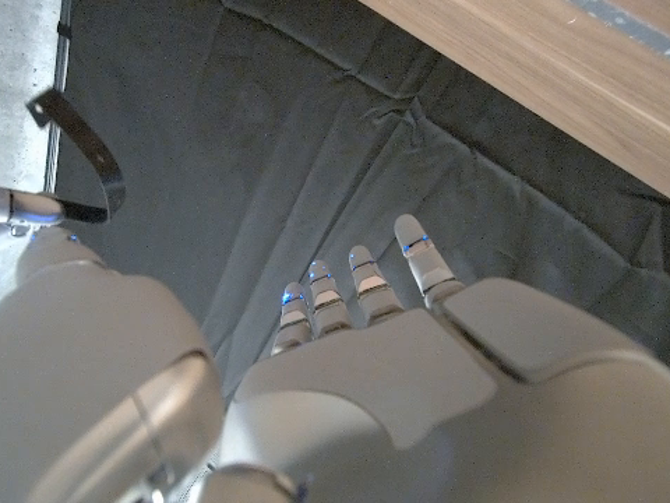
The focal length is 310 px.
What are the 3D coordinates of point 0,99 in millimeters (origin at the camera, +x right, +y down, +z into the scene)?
(-803, -337, 646)

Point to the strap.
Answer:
[90, 147]

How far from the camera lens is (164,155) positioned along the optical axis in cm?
66.3

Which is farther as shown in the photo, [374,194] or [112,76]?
[112,76]

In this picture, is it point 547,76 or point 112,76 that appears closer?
point 547,76

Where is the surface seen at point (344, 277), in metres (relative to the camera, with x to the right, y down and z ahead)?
(0.013, 0.047, 0.622)

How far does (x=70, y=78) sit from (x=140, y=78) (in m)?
0.226

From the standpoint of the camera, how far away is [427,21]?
417mm

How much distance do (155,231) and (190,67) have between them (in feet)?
1.142

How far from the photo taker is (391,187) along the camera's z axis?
0.574m

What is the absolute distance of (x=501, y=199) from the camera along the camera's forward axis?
543 mm

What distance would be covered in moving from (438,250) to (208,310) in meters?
0.522

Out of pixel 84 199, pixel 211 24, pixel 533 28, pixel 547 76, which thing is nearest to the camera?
pixel 533 28

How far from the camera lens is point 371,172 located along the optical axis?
0.577 metres

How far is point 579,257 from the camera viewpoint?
1.758ft

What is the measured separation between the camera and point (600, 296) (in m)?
0.538

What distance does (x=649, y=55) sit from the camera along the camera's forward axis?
0.836 ft

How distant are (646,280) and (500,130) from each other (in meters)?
0.288
